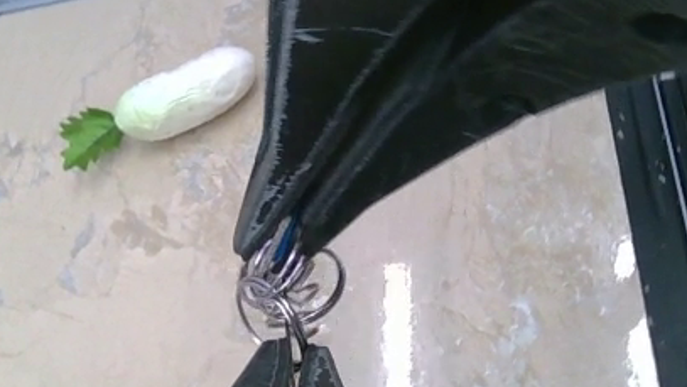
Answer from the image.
The span of the white radish located at <178, 100> from edge to edge is 2 in.
Along its longest axis, the white radish located at <178, 100> measures 5 in.
